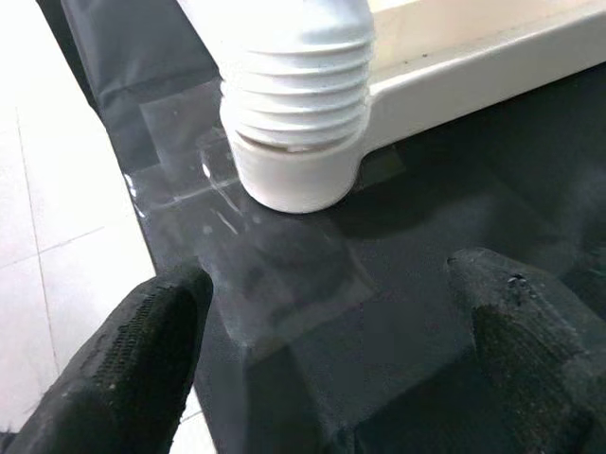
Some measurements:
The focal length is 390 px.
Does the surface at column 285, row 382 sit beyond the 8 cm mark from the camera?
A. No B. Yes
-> B. Yes
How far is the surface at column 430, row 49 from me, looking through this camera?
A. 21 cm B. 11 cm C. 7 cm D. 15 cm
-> A. 21 cm
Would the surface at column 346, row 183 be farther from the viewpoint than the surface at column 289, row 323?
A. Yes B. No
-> A. Yes
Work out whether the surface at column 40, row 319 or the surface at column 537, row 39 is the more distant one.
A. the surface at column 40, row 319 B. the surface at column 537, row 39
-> A. the surface at column 40, row 319
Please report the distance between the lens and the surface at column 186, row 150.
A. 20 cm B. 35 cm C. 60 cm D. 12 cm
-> A. 20 cm
